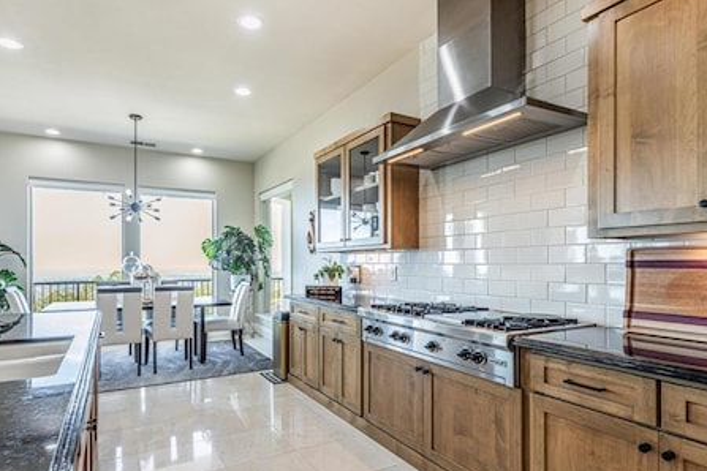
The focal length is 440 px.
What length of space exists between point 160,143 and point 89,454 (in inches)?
210

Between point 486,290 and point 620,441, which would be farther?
point 486,290

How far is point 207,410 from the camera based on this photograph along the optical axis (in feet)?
11.4

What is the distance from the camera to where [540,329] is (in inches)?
83.1

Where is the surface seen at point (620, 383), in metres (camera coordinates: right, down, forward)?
(0.95, 0.54, 1.61)

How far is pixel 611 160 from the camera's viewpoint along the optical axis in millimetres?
1972

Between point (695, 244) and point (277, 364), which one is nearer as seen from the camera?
point (695, 244)

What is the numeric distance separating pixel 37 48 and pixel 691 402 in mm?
4637

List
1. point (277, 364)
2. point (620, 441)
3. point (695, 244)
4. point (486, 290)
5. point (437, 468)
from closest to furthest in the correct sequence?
point (620, 441) < point (695, 244) < point (437, 468) < point (486, 290) < point (277, 364)

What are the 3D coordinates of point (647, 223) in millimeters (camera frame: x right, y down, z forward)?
(1162, -41, 1833)

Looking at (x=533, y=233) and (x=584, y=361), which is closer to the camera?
(x=584, y=361)

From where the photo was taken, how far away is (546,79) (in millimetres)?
2632

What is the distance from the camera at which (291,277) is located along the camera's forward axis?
5.96 metres

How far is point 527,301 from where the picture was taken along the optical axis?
2664 mm

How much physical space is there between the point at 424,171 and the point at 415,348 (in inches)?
58.7

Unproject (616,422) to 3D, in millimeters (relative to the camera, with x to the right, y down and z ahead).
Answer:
(945, 683, 1620)

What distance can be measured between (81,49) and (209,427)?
317cm

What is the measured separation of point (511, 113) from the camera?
2.22 metres

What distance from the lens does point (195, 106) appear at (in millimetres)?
4826

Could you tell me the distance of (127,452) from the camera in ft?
8.78

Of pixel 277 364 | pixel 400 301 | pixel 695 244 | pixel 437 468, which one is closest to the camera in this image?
pixel 695 244

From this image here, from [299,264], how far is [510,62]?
3689 mm

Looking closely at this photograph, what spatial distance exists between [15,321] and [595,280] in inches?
119
